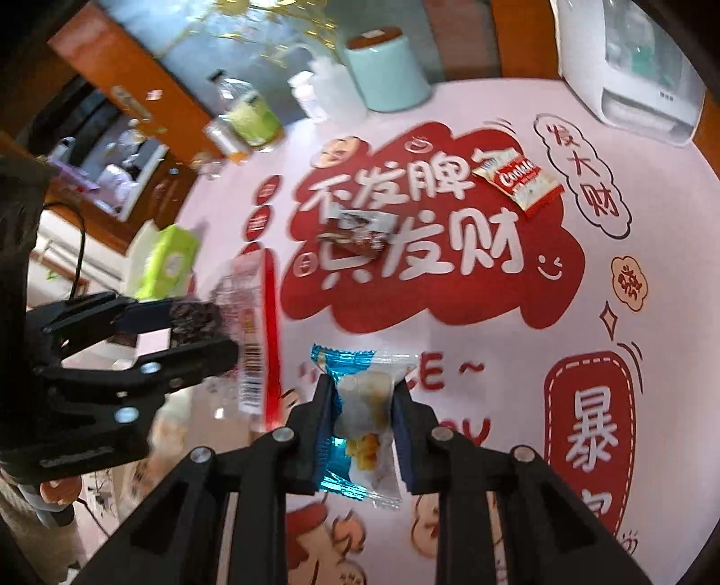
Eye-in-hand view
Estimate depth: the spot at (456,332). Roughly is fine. 22 centimetres
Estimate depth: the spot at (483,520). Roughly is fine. 4 centimetres
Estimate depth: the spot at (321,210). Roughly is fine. 32 centimetres
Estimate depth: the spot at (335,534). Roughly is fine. 19 centimetres
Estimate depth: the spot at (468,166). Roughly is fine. 27 centimetres
